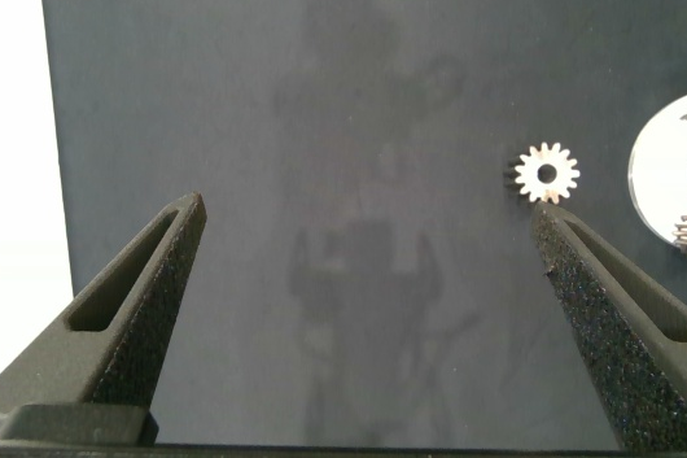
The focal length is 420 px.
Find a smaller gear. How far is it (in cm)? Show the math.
Pixel: (547, 173)
Opposite edges: (517, 173), (578, 173)
Apparent span = 578 - 517 = 61 px
True span ≈ 4.8 cm
Distance from the camera = focal length * true span / apparent span = 420 * 4.8 / 61 = 33.0 cm
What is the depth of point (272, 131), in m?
0.384
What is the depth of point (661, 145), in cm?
35.4
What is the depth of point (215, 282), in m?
0.395
